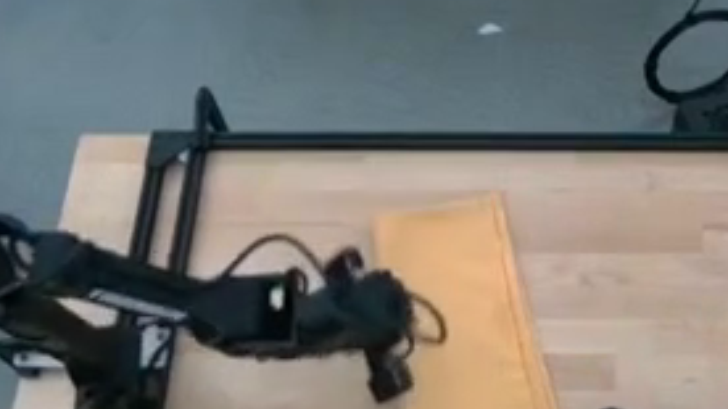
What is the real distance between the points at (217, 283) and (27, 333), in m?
0.183
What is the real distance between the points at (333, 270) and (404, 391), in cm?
16.8
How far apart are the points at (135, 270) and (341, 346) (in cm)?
24.1
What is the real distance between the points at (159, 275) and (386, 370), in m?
0.270
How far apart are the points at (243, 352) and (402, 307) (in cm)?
17.0
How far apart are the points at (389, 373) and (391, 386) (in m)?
0.015
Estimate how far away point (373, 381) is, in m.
0.938
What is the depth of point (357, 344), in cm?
92.8
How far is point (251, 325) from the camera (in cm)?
81.1
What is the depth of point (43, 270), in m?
0.685
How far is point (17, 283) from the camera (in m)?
0.680
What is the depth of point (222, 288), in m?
0.804
